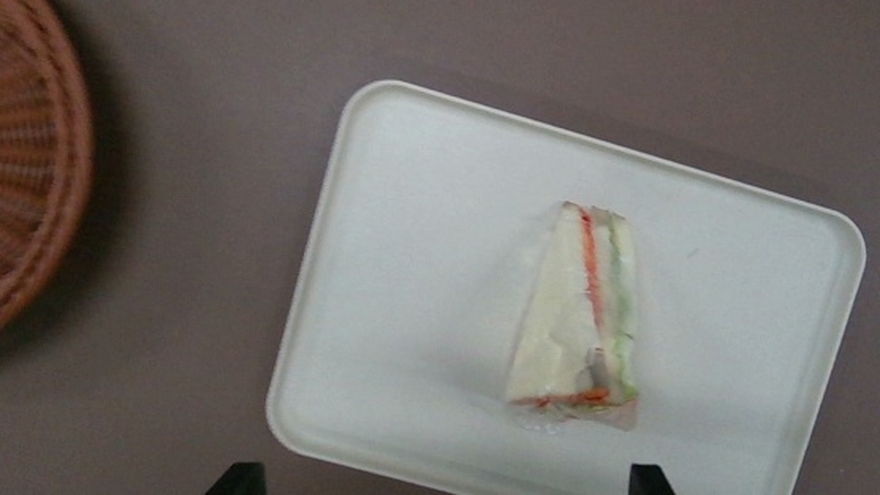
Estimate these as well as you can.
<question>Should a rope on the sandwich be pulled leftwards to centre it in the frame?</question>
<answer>yes</answer>
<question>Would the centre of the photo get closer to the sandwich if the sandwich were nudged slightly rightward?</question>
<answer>no</answer>
